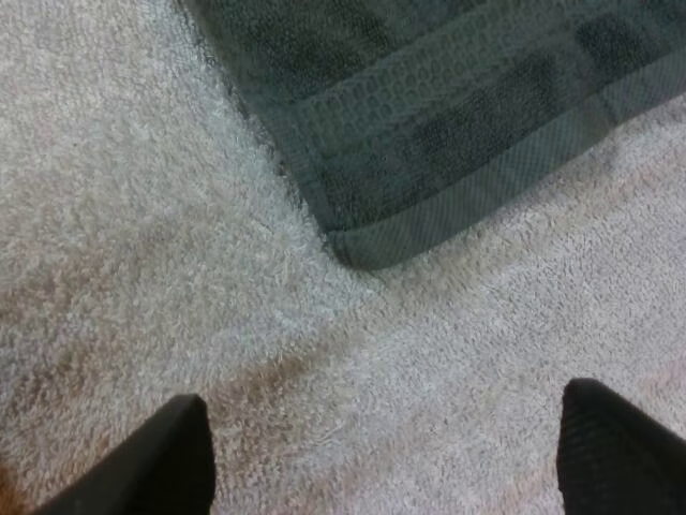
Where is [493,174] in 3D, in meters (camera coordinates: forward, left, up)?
(0.257, -0.053, 0.037)

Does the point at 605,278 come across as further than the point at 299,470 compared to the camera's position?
Yes

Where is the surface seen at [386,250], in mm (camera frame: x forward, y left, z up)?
(242, -11, 7)

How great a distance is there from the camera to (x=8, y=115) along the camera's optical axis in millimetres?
217

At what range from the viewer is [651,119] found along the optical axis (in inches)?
10.96

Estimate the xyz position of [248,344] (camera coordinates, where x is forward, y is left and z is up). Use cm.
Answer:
(22.9, 3.8, -2.7)

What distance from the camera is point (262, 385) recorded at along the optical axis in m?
0.23

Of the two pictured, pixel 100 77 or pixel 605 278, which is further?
pixel 605 278

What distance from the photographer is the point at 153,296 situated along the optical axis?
0.732ft

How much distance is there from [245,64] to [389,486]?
16.1cm

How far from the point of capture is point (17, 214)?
0.707ft

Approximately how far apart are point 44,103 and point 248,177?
0.232 ft

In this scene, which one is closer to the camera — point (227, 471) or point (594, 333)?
point (227, 471)

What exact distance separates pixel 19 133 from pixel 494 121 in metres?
0.17

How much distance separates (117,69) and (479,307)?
0.16 metres

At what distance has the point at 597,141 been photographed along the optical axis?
0.889 feet

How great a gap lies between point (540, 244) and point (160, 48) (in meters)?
0.16

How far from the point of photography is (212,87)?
0.23 meters

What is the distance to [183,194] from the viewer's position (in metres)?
0.23

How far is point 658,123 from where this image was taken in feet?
0.92

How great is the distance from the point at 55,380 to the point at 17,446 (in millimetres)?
23
